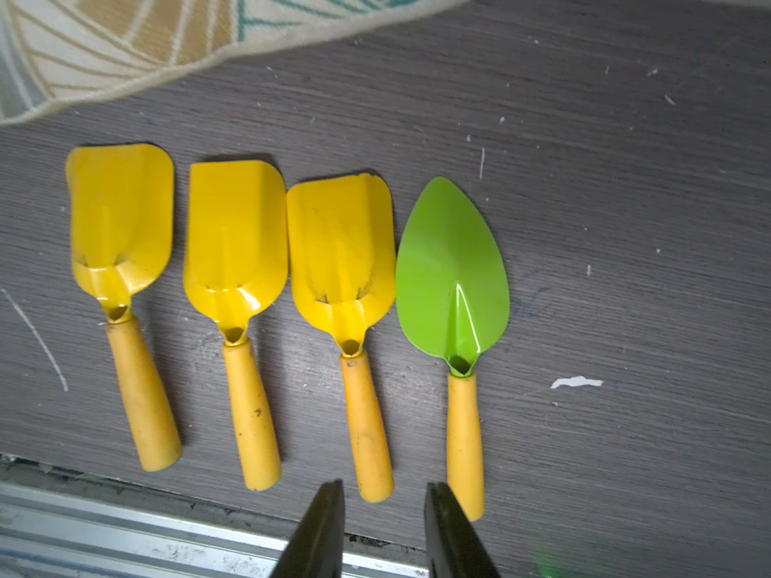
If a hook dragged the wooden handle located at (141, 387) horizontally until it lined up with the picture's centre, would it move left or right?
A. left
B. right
B
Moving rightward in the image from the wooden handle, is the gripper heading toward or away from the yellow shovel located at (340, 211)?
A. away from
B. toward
B
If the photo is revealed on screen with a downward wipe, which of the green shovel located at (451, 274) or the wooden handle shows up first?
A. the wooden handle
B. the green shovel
B
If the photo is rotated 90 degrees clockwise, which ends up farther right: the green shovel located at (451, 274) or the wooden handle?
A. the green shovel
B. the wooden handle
A
